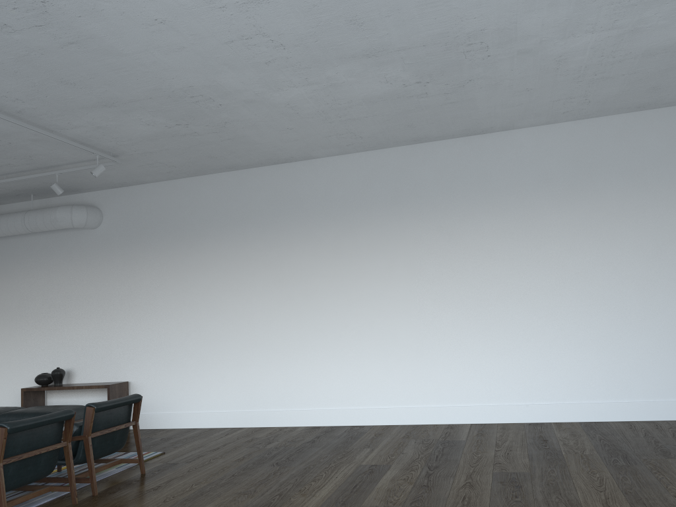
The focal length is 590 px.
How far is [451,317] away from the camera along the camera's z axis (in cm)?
660

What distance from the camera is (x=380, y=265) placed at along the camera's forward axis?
6.89 m

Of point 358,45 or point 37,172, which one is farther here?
point 37,172

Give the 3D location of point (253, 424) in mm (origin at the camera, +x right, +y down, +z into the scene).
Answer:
(-1025, 2079, 7133)

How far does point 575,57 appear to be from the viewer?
15.7 feet

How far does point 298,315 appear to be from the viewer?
23.3 feet

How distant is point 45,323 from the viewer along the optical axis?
814cm

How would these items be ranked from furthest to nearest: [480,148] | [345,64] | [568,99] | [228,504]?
[480,148] > [568,99] > [345,64] > [228,504]

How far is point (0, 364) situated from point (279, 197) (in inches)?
186

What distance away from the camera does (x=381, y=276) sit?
22.6 ft

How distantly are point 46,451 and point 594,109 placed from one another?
233 inches

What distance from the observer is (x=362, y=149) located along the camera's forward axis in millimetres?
6979

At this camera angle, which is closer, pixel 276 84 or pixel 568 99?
pixel 276 84

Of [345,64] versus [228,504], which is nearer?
[228,504]

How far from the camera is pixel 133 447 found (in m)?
6.38

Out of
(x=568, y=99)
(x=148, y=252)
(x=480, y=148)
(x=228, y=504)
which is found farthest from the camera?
(x=148, y=252)

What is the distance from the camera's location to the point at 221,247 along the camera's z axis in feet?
24.6

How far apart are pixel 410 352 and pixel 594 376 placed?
194 centimetres

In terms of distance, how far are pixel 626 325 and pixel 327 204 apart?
3568 millimetres

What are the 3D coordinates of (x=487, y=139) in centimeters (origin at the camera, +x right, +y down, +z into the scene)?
(171, -130, 668)

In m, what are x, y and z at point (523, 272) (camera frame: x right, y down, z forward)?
(2.04, 0.21, 6.43)

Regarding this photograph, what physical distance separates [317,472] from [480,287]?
2.86 m

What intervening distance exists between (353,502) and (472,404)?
287 cm
